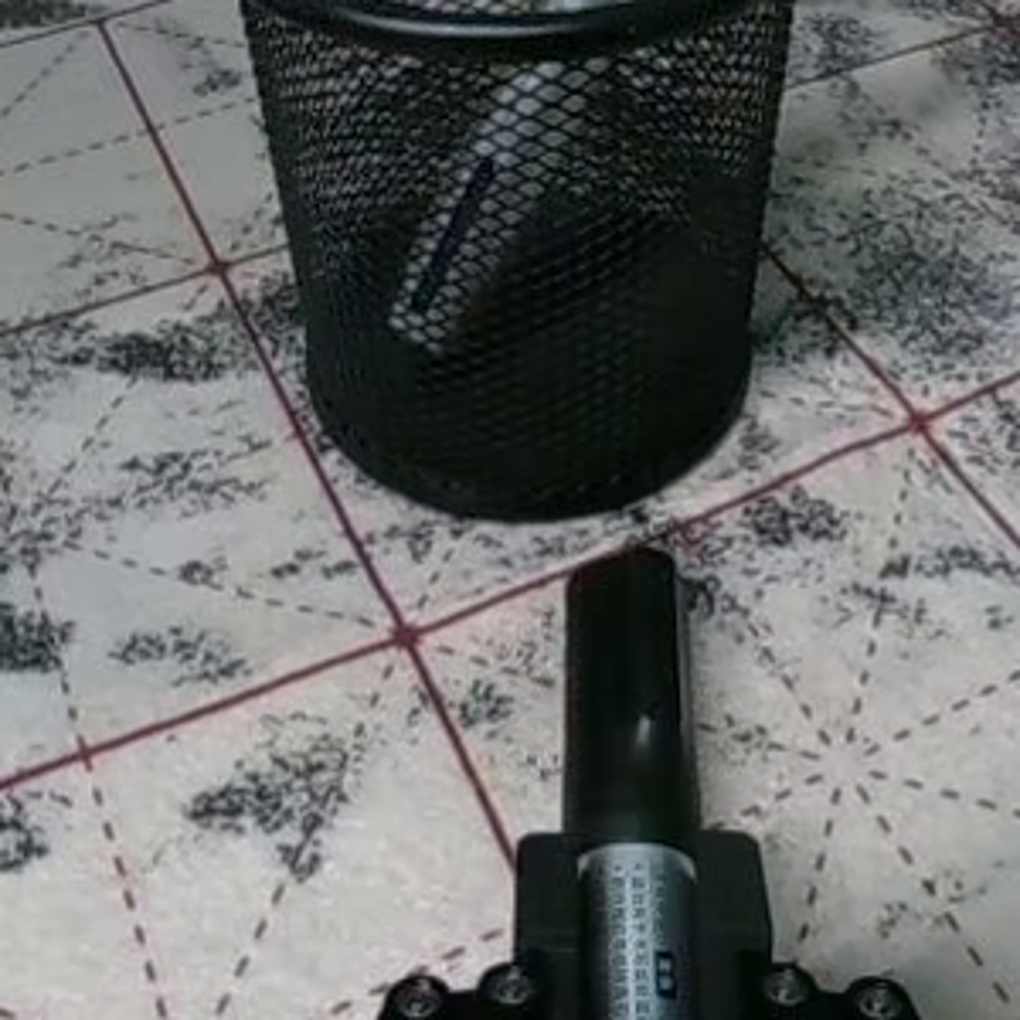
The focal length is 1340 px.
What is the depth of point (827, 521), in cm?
22.6
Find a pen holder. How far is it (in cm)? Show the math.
Pixel: (525, 192)
Edges: (277, 184), (782, 58)
Size in pixels = √((782 - 277)² + (184 - 58)²) = 520 px
True size ≈ 7.4 cm
Depth = focal length · true size / size in pixels = 1340 · 7.4 / 520 = 19.1 cm
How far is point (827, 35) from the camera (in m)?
0.321
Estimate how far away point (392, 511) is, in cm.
22.8
